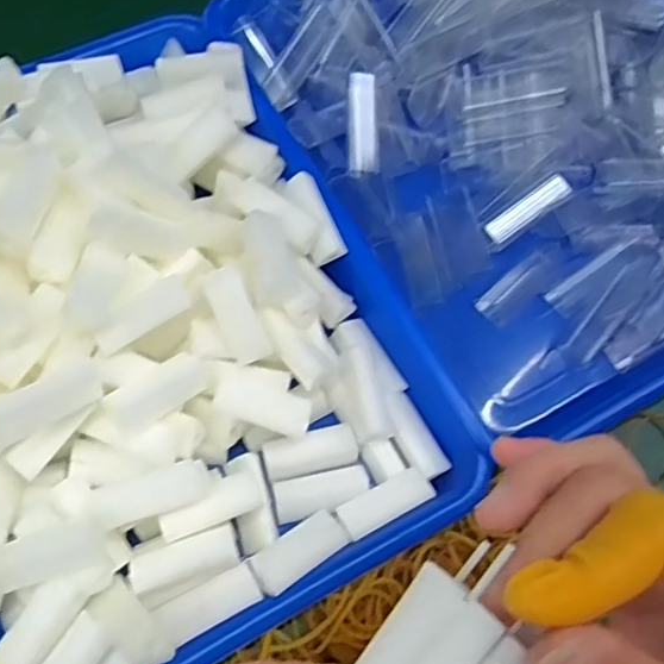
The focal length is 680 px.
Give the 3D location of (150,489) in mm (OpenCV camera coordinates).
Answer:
(-78, 68, 289)

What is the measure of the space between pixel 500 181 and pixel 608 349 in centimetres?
11.0

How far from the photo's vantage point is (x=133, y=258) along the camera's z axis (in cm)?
31.6

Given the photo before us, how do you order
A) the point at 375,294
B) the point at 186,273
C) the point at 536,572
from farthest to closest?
the point at 375,294, the point at 186,273, the point at 536,572

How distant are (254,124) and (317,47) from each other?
0.06 m

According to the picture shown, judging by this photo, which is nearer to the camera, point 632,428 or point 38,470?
point 38,470

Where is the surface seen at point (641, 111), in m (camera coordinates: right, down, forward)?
(0.178, -0.127, 0.405)

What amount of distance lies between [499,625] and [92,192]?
238 mm

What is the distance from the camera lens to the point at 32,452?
0.30 metres

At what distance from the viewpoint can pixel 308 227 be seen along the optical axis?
34.2 cm

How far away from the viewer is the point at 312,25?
40.6 cm

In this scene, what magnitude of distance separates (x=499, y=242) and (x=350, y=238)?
0.09 metres

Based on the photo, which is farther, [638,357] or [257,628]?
[638,357]

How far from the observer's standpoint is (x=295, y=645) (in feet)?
0.95

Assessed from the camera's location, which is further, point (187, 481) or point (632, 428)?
point (632, 428)

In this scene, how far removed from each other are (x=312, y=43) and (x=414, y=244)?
5.43 inches

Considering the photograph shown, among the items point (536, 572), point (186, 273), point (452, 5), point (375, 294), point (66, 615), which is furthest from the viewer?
point (452, 5)

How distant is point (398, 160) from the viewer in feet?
1.30

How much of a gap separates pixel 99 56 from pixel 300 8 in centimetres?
12.2

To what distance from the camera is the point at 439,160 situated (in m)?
0.40

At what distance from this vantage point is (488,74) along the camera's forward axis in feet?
1.31

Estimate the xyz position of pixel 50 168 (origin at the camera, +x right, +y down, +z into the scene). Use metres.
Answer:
(-0.131, -0.076, 0.317)

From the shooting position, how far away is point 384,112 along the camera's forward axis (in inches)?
15.81
